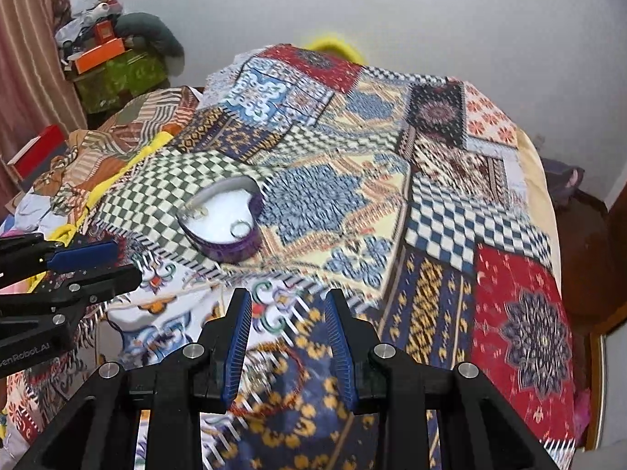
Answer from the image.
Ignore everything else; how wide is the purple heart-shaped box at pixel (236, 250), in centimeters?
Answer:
9.0 centimeters or so.
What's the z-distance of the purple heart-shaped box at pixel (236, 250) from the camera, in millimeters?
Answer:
Roughly 281 millimeters from the viewpoint.
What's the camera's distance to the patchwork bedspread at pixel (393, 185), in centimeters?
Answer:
Roughly 30.9 centimeters from the viewpoint.
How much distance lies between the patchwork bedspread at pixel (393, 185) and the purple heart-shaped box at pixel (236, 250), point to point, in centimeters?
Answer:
19.2 centimeters
